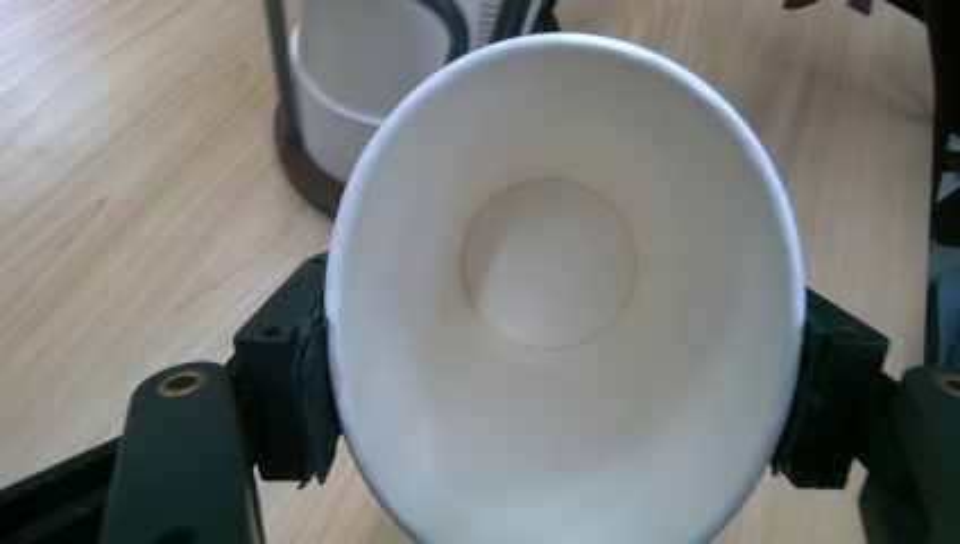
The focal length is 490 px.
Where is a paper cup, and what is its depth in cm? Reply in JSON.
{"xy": [567, 307], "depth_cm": 13.7}
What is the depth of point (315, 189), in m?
0.230
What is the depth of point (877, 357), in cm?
6.8
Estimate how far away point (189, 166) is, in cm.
23.0
